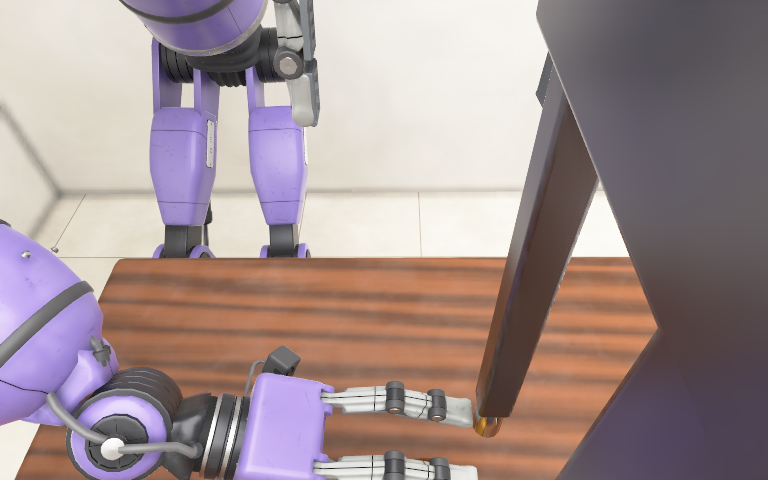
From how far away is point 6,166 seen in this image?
162.6cm

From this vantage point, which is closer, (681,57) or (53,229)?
(681,57)

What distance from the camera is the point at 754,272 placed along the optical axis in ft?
0.253

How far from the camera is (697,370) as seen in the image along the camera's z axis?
92 millimetres

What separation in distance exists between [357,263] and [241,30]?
452 mm

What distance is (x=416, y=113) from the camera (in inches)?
62.94

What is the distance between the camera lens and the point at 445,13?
1368mm

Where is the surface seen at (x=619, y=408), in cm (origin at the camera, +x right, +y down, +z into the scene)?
(5.6, 4.0, 12.4)

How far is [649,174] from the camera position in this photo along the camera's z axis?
109 mm

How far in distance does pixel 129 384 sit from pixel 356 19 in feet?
4.033

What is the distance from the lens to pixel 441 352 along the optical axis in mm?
580

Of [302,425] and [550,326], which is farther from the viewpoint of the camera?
[550,326]

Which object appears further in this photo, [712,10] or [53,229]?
[53,229]

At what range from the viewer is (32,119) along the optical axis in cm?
163.7

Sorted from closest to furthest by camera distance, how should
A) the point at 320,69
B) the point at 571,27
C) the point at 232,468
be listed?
the point at 571,27
the point at 232,468
the point at 320,69

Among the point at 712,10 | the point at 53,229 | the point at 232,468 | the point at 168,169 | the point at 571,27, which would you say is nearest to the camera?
the point at 712,10

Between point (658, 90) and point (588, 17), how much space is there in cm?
4.9

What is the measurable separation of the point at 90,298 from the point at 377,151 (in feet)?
4.540

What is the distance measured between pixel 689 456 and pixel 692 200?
1.83 inches

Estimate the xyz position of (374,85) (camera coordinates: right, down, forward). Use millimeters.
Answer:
(-28, -455, 1529)

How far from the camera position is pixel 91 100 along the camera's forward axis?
5.190 ft

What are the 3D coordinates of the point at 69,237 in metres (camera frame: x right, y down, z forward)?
(-1.049, -0.008, 1.731)

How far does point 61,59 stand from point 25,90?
186 millimetres
